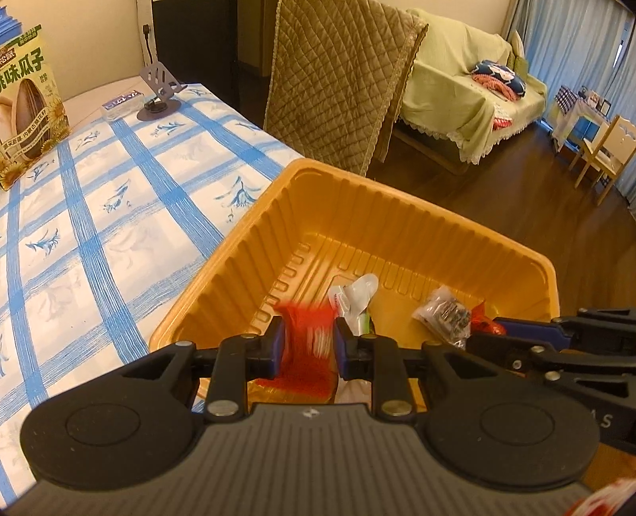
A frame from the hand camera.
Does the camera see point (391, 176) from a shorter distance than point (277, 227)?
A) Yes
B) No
B
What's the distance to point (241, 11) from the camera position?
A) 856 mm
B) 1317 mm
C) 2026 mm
C
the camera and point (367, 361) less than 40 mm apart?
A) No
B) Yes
A
